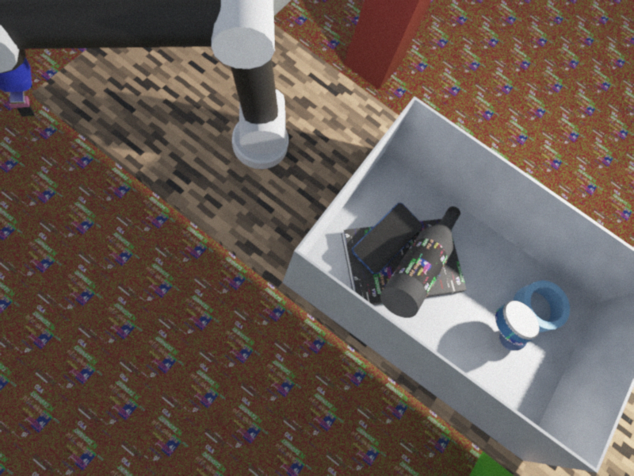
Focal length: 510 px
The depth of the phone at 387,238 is 1.073 metres.
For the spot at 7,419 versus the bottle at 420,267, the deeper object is the spot at 7,419.
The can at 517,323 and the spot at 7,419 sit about 1.667 metres from each other.
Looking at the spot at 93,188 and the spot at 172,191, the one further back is the spot at 93,188.
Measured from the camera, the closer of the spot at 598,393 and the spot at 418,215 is the spot at 598,393.
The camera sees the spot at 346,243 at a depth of 1.074 metres.
